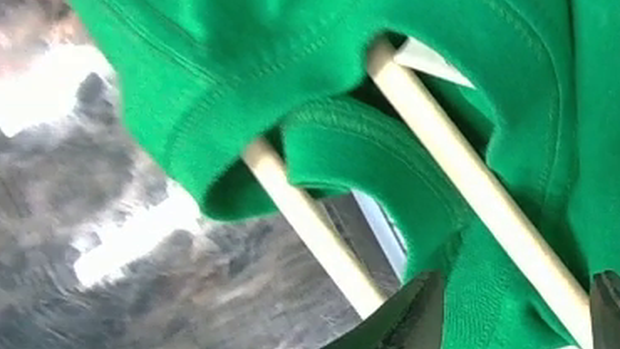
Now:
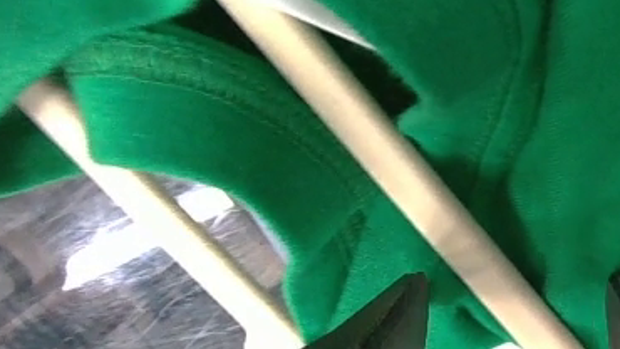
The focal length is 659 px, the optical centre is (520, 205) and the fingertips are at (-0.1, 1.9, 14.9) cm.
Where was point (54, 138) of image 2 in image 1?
[261, 182]
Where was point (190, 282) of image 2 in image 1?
[337, 304]
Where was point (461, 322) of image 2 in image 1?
[531, 322]
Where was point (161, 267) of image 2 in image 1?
[321, 289]
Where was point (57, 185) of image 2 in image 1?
[255, 229]
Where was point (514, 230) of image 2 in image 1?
[571, 246]
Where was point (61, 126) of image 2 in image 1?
[267, 172]
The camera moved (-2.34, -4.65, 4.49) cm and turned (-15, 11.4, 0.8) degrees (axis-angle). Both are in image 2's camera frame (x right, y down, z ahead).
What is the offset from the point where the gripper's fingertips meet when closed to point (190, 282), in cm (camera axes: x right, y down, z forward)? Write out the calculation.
In image 1: (337, 304)
Lens distortion: small
With the camera's turn undone = (337, 304) rotated by (15, -11.4, -0.8) degrees = (187, 135)
Disparity in y = 135 − 282 = -147 px
Pixels from centre = 135 − 205 = -70 px
Depth = (focal length × move down − pixels from centre × move ahead) / disparity = (659 × (-4.65) − (-70) × 4.49) / (-147) = (-3064.35 − (-314.3)) / (-147) = -2750.05 / (-147) = 18.7 cm
Right of the camera = (x − centre x) × depth / focal length = (190 − 520) × 18.7 / 659 = -9.4 cm
Down from the camera = (y − centre y) × depth / focal length = (282 − 205) × 18.7 / 659 = 2.2 cm
From the fingertips = (right, down, depth) − fingertips = (-9.4, 2.2, 18.7) − (-0.1, 1.9, 14.9) = (-9.3, 0.3, 3.8) cm
Between the fingers? no
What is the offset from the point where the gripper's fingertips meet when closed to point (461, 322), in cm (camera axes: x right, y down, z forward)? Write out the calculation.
In image 1: (531, 322)
Lens distortion: small
With the camera's turn undone = (531, 322) rotated by (15, -11.4, -0.8) degrees = (399, 149)
Disparity in y = 149 − 322 = -173 px
Pixels from centre = 149 − 205 = -56 px
Depth = (focal length × move down − pixels from centre × move ahead) / disparity = (659 × (-4.65) − (-56) × 4.49) / (-173) = (-3064.35 − (-251.44)) / (-173) = -2812.91 / (-173) = 16.3 cm
Right of the camera = (x − centre x) × depth / focal length = (461 − 520) × 16.3 / 659 = -1.5 cm
Down from the camera = (y − centre y) × depth / focal length = (322 − 205) × 16.3 / 659 = 2.9 cm
From the fingertips = (right, down, depth) − fingertips = (-1.5, 2.9, 16.3) − (-0.1, 1.9, 14.9) = (-1.4, 1.0, 1.4) cm
Between the fingers? maybe
